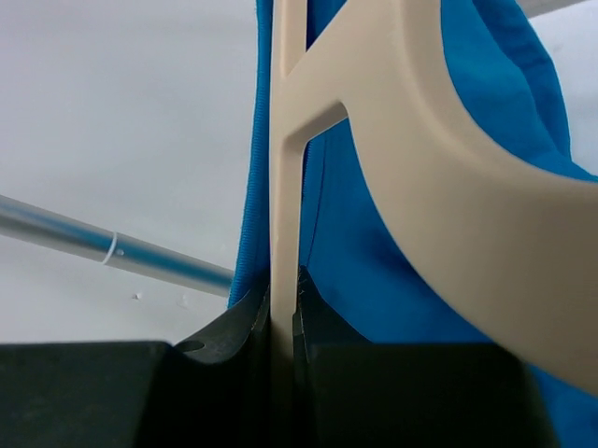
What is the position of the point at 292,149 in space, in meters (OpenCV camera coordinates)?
(-0.002, -0.021, 0.099)

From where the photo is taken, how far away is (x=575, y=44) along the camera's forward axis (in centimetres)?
31.2

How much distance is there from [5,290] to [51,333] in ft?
0.222

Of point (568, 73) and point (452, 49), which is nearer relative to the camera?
point (452, 49)

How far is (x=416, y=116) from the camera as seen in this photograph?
2.25 inches

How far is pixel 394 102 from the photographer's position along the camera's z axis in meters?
0.061

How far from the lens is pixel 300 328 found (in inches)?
3.38

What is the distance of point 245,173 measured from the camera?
51.4cm

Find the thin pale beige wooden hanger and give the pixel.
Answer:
(412,141)

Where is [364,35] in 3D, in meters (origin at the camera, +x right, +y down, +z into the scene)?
(0.012, -0.034, 0.066)

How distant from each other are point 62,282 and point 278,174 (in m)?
0.411

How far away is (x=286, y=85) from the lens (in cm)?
9.6

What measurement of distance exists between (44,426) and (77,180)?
0.439 meters

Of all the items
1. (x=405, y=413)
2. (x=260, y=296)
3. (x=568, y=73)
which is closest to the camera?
(x=405, y=413)

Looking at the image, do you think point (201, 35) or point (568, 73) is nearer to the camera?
point (568, 73)

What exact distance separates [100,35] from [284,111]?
0.402 metres

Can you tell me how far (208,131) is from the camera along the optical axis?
0.476 metres

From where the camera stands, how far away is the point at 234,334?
8.0 cm
